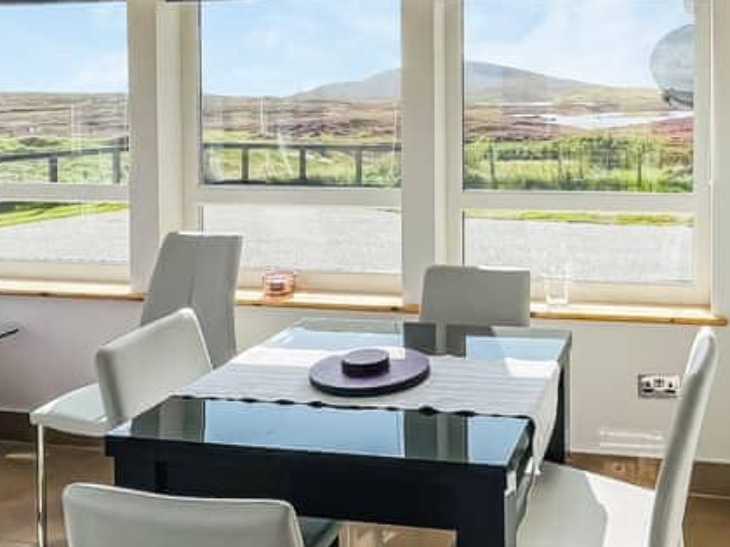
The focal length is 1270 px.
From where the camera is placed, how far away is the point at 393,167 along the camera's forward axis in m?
5.15

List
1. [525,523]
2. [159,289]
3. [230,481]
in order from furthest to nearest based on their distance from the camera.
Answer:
[159,289] > [525,523] > [230,481]

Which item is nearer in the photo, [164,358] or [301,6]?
[164,358]

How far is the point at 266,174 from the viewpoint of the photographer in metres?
5.26

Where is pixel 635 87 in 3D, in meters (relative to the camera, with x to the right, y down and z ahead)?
(1.02, -0.70, 4.91)

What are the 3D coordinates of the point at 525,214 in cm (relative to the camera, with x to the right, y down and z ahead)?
(62, -23, 502)

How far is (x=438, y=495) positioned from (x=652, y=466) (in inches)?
105

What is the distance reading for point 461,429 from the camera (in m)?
2.54

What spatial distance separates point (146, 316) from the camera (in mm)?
4561

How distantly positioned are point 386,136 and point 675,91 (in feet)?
3.65

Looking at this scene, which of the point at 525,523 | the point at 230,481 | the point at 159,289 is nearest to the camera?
the point at 230,481

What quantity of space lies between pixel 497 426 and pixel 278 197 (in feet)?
9.22

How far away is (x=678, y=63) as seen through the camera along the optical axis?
488 centimetres

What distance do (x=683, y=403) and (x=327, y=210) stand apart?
272 centimetres

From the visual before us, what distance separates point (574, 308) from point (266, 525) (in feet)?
10.4

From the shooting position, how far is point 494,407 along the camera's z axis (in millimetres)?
2743

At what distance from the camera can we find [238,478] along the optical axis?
2.41 meters

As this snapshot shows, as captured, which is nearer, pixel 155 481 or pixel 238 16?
pixel 155 481

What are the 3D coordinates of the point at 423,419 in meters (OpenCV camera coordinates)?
(0.12, 0.30, 2.63)

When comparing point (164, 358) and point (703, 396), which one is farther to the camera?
point (164, 358)

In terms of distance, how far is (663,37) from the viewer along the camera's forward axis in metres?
4.88

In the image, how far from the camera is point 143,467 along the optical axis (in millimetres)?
2437

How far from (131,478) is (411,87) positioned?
2.75 m
